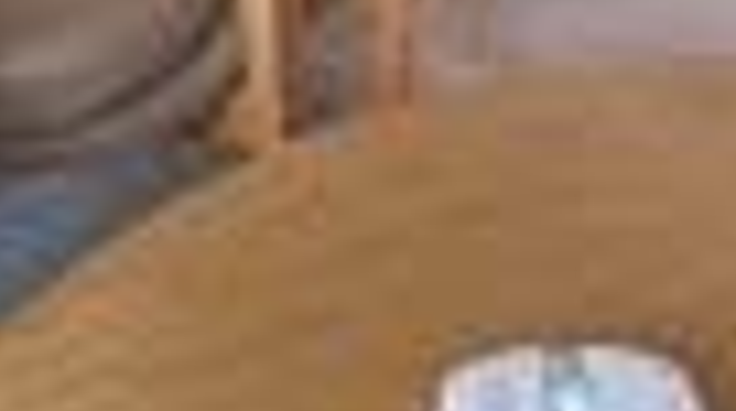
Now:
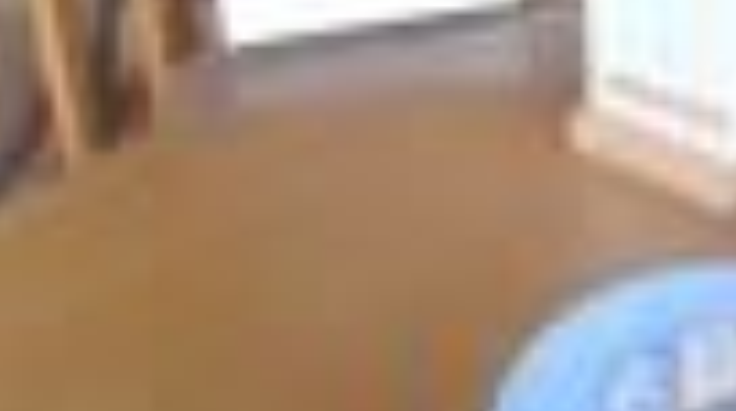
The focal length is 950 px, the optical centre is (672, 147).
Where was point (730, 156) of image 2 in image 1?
out of view
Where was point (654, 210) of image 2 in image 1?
out of view
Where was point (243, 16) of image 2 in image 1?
out of view
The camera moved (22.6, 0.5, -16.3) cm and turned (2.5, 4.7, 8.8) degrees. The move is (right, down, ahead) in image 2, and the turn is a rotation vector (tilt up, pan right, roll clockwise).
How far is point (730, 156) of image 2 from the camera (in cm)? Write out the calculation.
In image 1: out of view, so can't triangulate
Depth ≈ 47.4 cm
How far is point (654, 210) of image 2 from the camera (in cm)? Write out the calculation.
In image 1: out of view, so can't triangulate
Depth ≈ 46.9 cm
